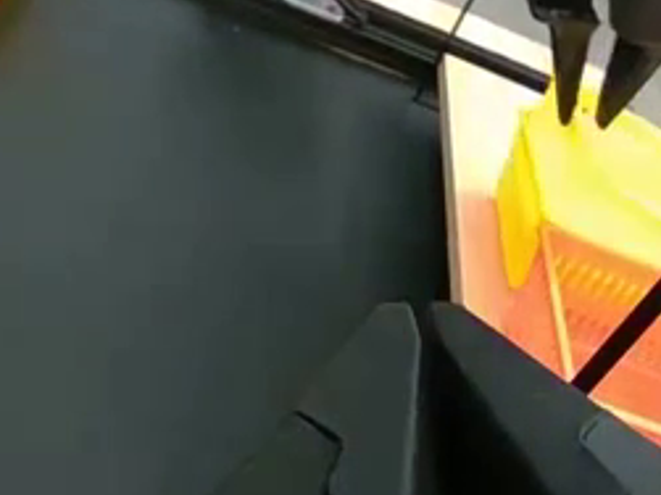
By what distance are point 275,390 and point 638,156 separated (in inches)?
9.64

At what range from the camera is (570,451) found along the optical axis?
0.228ft

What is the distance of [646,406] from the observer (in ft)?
1.460

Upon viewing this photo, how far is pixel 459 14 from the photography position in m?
0.786

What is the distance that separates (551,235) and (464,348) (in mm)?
319

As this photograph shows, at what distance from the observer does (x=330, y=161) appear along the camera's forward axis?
556mm

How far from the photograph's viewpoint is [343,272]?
1.573ft

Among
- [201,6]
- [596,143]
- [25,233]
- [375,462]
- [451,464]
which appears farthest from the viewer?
[201,6]

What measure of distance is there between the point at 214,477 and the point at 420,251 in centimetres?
21.8

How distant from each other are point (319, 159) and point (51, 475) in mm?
284

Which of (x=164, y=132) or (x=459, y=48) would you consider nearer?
(x=164, y=132)

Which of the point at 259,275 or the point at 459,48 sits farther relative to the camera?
the point at 459,48

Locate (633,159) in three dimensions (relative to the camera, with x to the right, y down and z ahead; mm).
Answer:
(171, -50, 480)

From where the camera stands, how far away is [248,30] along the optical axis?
2.094ft

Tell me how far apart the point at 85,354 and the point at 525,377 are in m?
0.314

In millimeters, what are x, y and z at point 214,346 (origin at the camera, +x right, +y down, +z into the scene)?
(-53, 45, 403)

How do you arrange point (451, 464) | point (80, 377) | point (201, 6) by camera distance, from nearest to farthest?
1. point (451, 464)
2. point (80, 377)
3. point (201, 6)

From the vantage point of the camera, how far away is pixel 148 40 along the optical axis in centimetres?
57.3

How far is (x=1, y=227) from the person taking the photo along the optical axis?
1.324 ft

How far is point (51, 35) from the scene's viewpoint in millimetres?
534

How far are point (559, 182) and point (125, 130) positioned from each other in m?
0.243

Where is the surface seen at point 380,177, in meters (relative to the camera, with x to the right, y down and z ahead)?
(0.033, -0.046, 0.566)

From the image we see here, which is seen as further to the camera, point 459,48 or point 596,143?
point 459,48
